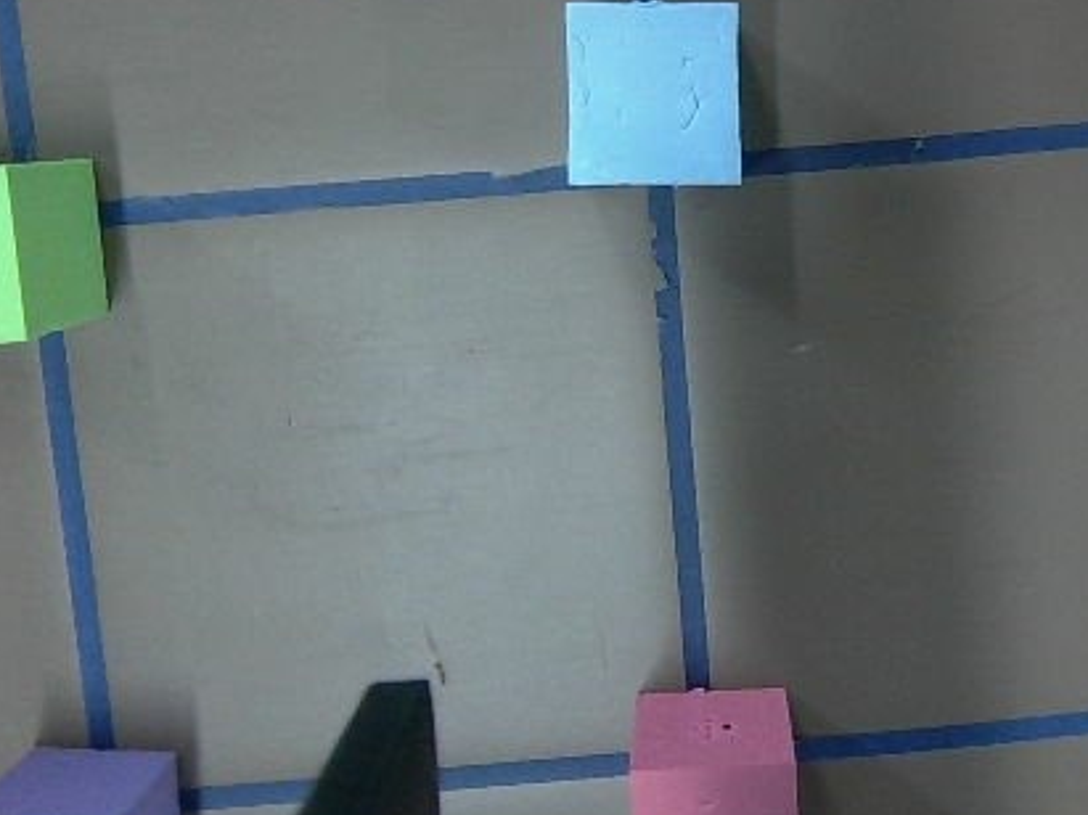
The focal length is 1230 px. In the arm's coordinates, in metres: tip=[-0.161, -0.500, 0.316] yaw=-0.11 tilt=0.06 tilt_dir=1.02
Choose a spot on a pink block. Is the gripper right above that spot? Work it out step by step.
Pink block: pixel (713, 773)
Going straight down, the gripper lands at: (723, 361)
Gap right in the picture ≈ -0.009 m
Gap up in the picture ≈ -0.140 m
Picture right, in the arm's axes = (cos(yaw), sin(yaw)) = (cos(-0.11), sin(-0.11)) = (0.994, -0.110)
Picture up, in the arm's axes = (-sin(yaw), cos(yaw)) = (0.110, 0.994)
Move = gap right * picture right + gap up * picture up = -0.009 * (0.994, -0.110) + (-0.140) * (0.110, 0.994) = (-0.024, -0.138) m
Target = tip + move = (-0.161, -0.500) + (-0.024, -0.138) = (-0.185, -0.638) m
Length of the move = sqrt((-0.024)^2 + (-0.138)^2) = 0.140 m
Lined up (within 0.02 m)? 0.140 >= 0.02, so no
